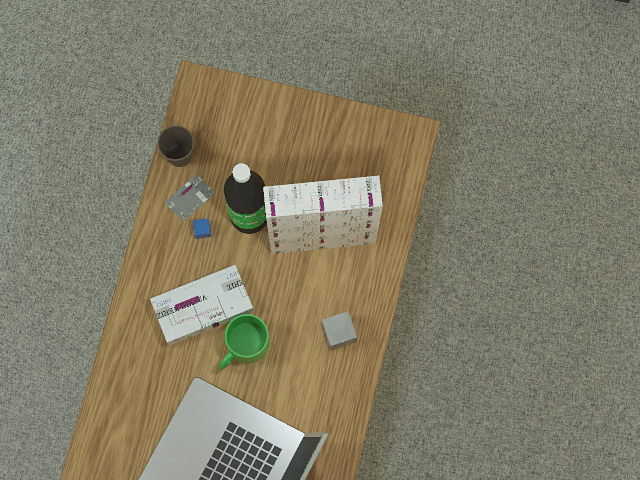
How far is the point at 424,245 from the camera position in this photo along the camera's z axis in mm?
3362

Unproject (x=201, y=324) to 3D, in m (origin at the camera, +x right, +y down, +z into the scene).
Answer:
(-0.223, 0.159, 2.549)

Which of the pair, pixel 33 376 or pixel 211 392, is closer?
pixel 211 392

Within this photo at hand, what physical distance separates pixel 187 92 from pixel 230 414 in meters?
0.649

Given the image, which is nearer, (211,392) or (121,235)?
(211,392)

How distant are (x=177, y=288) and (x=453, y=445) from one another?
0.988 m

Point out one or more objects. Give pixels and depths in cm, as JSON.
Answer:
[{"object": "mug", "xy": [245, 340], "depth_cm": 257.9}]

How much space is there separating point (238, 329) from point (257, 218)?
0.220m

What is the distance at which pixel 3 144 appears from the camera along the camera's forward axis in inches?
134.57

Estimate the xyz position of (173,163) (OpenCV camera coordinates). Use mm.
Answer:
(-284, -148, 2623)

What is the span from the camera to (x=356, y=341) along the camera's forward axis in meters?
2.580

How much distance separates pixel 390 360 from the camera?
3.295 metres

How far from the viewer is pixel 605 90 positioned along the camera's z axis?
3458 millimetres

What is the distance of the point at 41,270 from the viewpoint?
3343 mm

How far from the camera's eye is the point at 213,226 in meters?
2.635

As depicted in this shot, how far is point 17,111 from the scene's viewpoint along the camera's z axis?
343.9cm

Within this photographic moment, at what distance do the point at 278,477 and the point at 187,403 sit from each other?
22.0 centimetres
